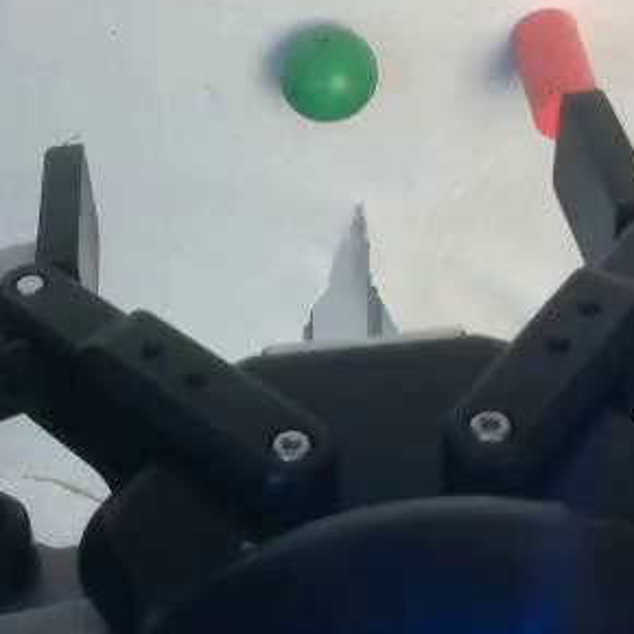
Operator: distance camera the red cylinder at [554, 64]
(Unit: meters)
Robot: Looks like 0.582m.
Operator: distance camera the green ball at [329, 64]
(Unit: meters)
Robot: Looks like 0.588m.
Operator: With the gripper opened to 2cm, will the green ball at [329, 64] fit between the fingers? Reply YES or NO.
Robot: NO.
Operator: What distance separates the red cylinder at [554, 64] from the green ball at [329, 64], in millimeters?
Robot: My estimate is 97mm.
